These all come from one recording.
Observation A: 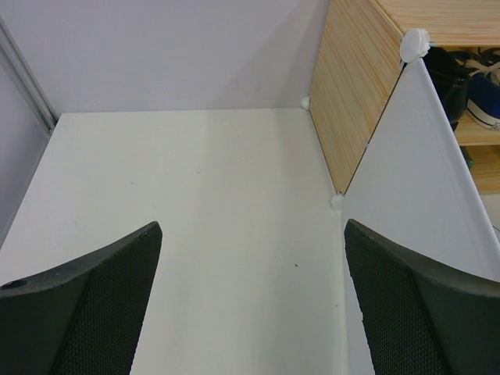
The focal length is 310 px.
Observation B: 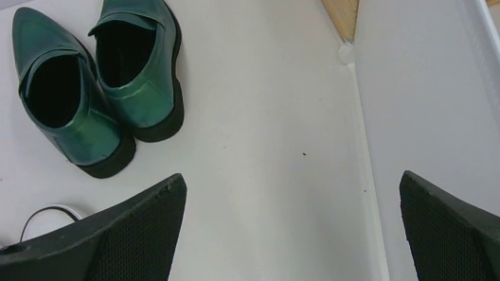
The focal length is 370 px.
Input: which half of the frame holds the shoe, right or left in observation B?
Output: left
